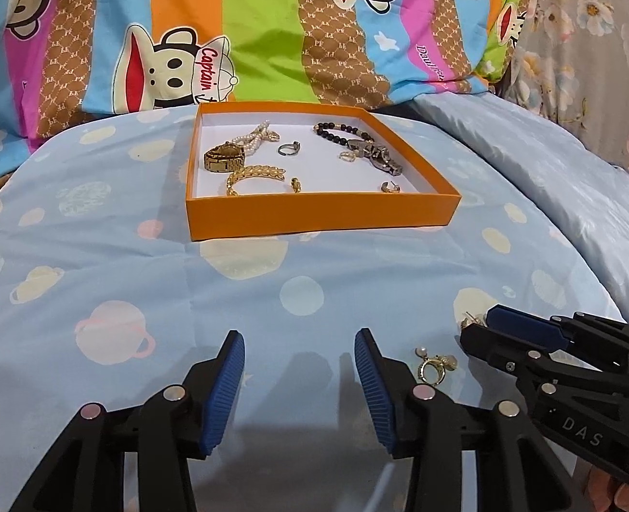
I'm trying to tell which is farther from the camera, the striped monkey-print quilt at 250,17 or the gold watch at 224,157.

the striped monkey-print quilt

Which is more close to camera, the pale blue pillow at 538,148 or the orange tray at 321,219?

the orange tray

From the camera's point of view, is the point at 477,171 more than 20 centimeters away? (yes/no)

yes

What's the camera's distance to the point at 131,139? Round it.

27 centimeters

